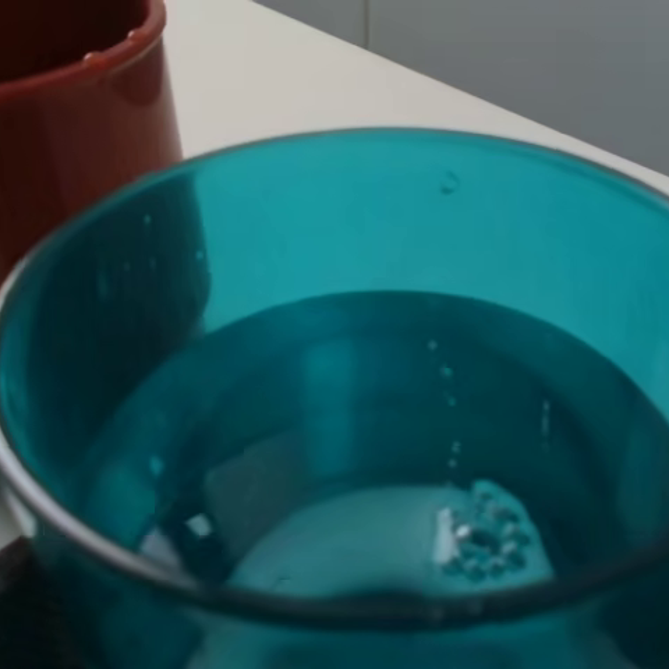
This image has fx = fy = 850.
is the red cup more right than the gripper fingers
no
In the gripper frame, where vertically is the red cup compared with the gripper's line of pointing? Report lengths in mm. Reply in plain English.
The up/down offset of the red cup from the tool axis, in the tool frame, is 54 mm up.
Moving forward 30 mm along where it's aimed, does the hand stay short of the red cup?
yes
